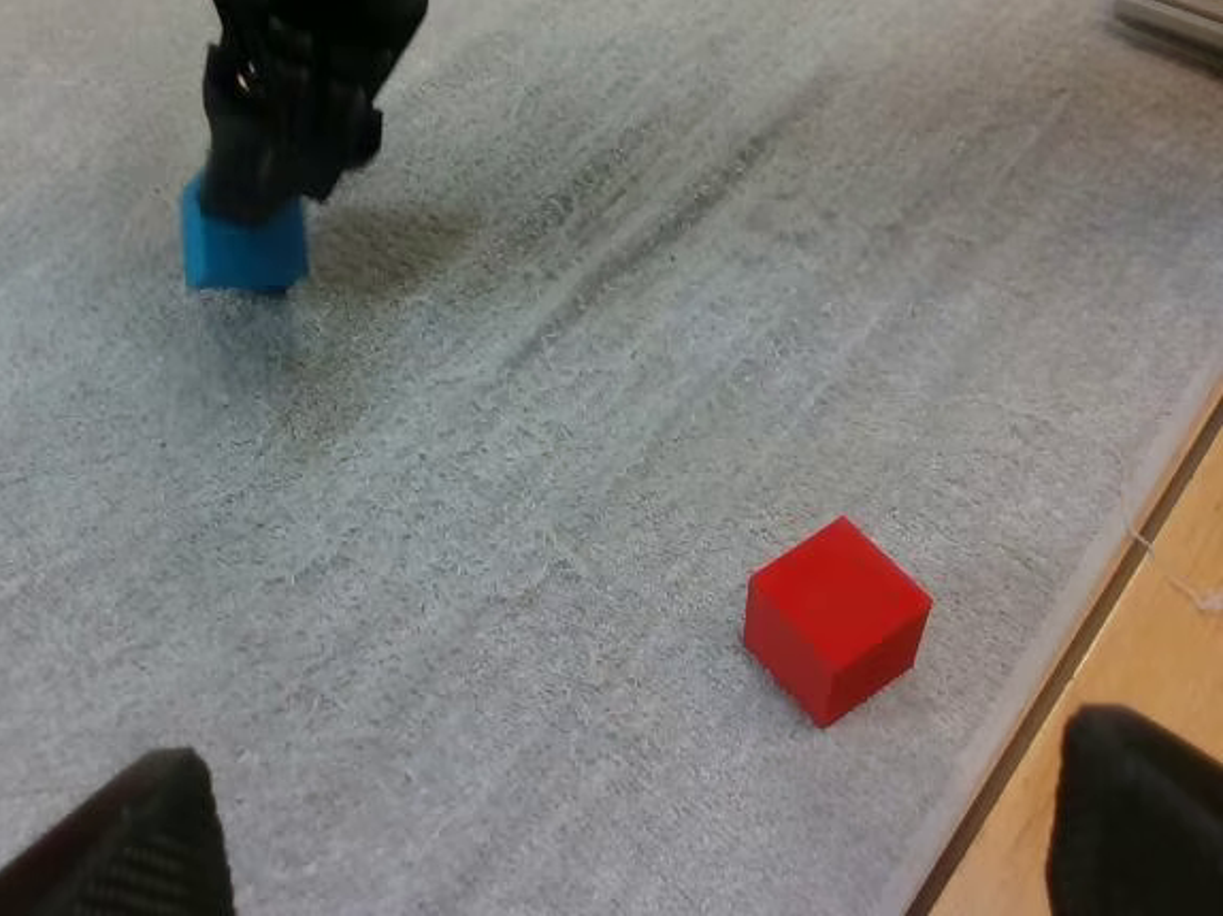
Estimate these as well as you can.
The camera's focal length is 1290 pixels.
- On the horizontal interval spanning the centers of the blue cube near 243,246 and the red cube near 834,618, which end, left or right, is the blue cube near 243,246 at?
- Left.
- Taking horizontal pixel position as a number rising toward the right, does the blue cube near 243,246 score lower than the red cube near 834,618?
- Yes.
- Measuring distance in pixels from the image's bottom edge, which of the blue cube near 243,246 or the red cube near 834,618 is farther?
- The blue cube.
